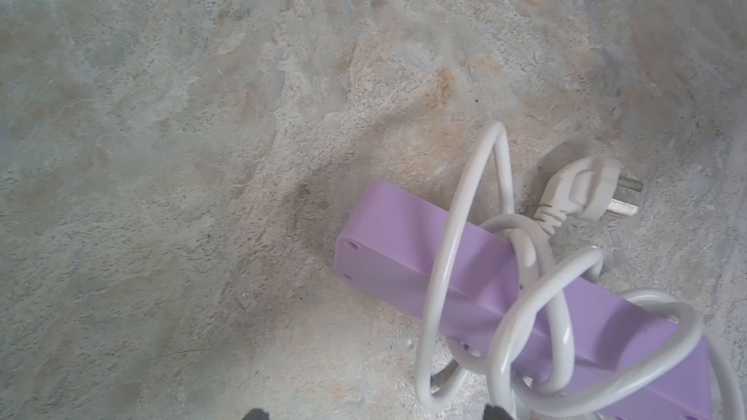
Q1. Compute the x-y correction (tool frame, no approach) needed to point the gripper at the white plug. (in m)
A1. right: 0.118; up: 0.012

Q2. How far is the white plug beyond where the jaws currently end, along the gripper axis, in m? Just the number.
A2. 0.127

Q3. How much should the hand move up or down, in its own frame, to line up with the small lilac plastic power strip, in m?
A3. up: 0.018

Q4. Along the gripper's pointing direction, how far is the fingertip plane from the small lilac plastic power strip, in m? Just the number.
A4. 0.060

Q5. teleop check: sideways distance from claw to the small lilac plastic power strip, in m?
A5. right: 0.003

